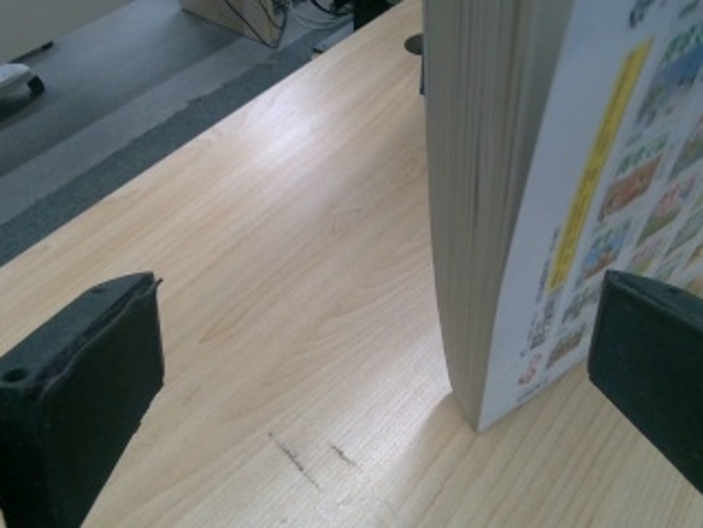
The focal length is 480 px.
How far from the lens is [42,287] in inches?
13.68

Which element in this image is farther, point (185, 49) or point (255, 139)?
point (185, 49)

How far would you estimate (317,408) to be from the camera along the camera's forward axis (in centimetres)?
28.0

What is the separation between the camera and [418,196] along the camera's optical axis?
380 mm

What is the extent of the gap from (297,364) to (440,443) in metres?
0.10

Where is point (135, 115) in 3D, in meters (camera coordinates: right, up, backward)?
(-0.703, 0.481, -1.504)

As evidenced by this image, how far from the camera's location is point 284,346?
1.002ft

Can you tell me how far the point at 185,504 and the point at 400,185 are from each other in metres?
0.27

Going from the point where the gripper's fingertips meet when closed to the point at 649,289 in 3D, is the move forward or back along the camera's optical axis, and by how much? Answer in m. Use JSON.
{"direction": "back", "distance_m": 0.043}

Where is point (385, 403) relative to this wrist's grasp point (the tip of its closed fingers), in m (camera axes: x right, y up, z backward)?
(0.017, -0.074, -0.166)

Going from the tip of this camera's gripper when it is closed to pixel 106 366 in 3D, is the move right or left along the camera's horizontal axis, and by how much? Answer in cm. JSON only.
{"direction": "left", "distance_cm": 4.2}

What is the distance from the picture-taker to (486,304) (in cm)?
17.9

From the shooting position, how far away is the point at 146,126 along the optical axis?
4.794 feet

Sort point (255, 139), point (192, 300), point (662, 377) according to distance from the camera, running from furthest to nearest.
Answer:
point (255, 139) → point (192, 300) → point (662, 377)

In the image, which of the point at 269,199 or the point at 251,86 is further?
the point at 251,86

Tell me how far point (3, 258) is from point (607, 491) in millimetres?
1376

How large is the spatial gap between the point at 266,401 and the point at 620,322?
23.9cm

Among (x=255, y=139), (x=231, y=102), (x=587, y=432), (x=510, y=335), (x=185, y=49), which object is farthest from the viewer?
(x=185, y=49)

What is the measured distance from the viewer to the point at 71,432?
0.211 feet

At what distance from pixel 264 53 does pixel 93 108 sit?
0.62m

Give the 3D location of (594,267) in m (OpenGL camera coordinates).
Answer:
(0.098, -0.001, -0.199)

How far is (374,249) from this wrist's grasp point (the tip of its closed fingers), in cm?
23.7

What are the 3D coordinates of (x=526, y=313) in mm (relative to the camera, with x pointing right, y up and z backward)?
(68, -19, -191)

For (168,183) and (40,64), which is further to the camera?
(40,64)

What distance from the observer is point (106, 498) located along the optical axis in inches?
10.00

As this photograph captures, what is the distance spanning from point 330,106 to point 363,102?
3.2 cm

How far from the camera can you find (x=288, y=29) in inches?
69.63
